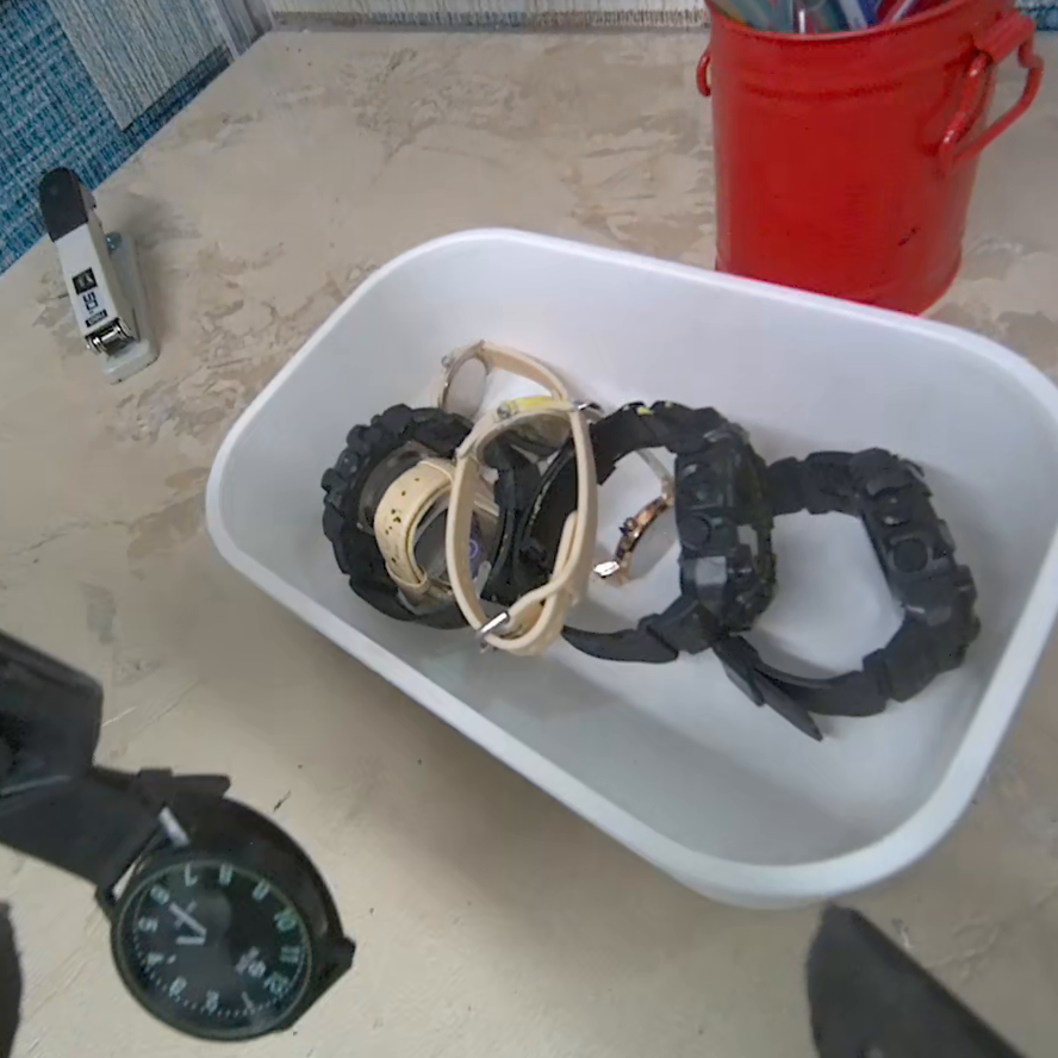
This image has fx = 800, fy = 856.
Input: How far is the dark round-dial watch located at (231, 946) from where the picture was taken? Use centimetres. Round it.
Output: Looks like 17 cm.
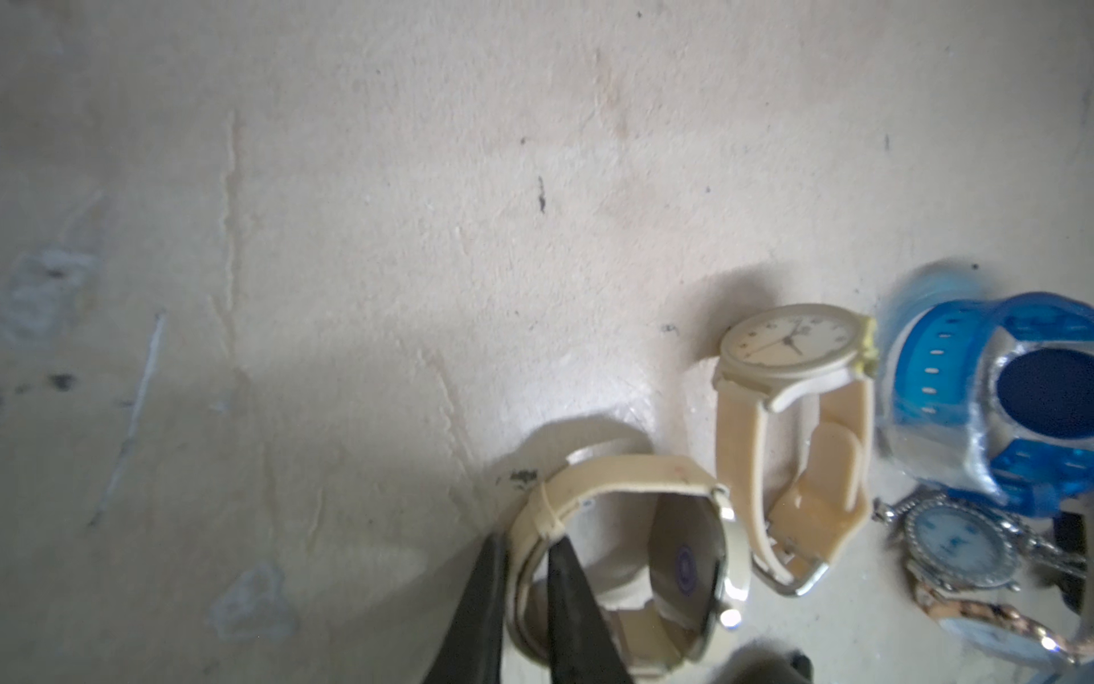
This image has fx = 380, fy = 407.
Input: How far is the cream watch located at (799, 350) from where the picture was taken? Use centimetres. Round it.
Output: Looks like 9 cm.
